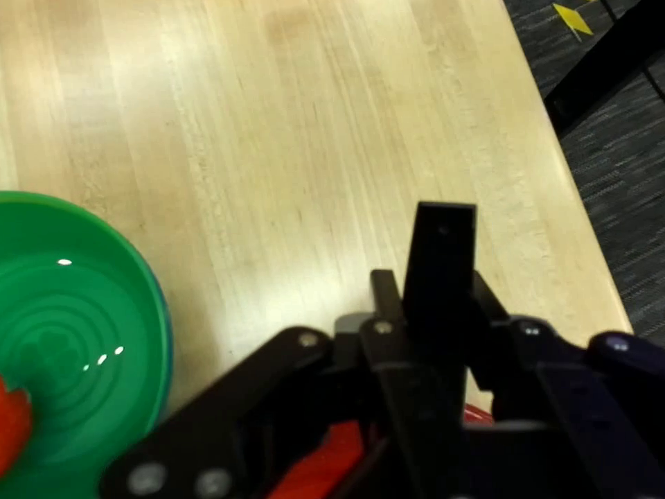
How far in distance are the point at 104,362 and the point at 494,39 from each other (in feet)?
0.824

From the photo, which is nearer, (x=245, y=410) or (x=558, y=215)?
(x=245, y=410)

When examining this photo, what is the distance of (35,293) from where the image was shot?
22.2cm

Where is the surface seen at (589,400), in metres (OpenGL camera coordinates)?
(0.047, -0.028, -0.092)

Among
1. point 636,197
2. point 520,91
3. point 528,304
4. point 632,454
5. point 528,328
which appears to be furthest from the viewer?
point 636,197

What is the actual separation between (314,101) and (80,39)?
126 mm

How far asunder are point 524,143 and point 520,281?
7.2 centimetres

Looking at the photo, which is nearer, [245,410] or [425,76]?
[245,410]

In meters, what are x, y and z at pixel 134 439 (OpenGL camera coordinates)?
(-0.076, -0.073, -0.196)

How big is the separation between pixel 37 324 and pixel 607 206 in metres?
1.379

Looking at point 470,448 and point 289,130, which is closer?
point 470,448

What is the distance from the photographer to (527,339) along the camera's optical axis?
4.86 inches

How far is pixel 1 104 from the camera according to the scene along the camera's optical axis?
0.841 feet

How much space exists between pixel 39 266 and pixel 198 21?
148mm

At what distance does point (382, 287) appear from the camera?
152 millimetres

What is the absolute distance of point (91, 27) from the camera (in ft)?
0.876

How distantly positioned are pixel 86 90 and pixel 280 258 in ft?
0.434

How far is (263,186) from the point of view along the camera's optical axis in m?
0.251

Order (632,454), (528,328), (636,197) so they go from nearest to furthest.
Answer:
(632,454) < (528,328) < (636,197)

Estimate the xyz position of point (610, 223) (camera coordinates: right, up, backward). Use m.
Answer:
(0.712, 0.067, -1.294)

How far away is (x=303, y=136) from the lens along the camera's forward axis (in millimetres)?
257

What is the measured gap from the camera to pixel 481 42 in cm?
27.2

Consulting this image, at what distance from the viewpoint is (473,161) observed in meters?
0.257
